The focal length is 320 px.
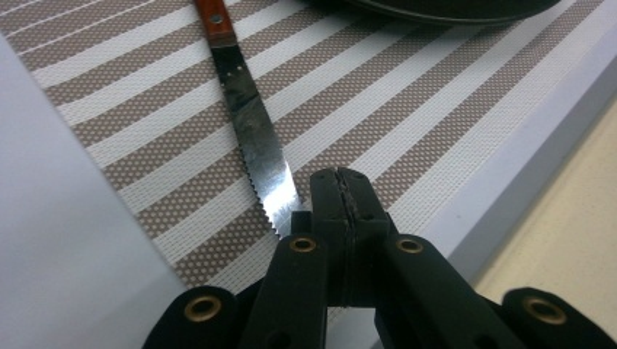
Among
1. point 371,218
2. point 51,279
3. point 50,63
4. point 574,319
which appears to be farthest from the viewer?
point 50,63

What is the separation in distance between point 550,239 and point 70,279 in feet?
0.560

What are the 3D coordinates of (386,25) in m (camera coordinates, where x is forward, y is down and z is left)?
(0.166, -0.079, -0.041)

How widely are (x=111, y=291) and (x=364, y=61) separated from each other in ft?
0.456

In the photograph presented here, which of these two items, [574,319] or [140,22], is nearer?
[574,319]

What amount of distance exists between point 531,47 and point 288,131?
0.148 meters

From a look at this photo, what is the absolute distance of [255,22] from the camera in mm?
155

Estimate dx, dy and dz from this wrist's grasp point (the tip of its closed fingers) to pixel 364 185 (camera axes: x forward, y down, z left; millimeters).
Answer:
(-23, -4, -7)

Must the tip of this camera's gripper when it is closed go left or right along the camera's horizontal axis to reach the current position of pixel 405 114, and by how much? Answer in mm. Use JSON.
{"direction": "right", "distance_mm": 34}

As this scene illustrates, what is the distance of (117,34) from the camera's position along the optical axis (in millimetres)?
142

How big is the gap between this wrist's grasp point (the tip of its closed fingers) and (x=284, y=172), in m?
0.021

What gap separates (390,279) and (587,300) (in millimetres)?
98

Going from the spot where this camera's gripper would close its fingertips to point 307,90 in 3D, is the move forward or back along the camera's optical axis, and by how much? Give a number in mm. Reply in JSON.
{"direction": "forward", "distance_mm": 28}

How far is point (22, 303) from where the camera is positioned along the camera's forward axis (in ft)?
0.312

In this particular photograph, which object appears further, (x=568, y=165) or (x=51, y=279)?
(x=568, y=165)

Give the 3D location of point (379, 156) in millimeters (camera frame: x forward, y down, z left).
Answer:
(131, -8, -29)

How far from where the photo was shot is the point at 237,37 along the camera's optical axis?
15.0 cm

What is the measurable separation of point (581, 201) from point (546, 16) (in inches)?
4.86

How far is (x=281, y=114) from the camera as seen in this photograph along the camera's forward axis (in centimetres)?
13.4

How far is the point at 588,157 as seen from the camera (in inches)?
5.52

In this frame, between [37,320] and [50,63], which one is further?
[50,63]

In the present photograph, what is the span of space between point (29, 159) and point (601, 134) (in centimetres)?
24.1

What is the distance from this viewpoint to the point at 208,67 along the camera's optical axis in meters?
0.140

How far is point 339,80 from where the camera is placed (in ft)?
0.479

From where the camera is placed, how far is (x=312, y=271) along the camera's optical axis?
0.206ft

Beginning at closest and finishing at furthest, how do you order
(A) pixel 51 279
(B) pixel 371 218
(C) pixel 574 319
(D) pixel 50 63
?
(C) pixel 574 319
(B) pixel 371 218
(A) pixel 51 279
(D) pixel 50 63

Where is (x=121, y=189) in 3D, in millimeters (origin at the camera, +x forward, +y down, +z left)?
(112, 5, 67)
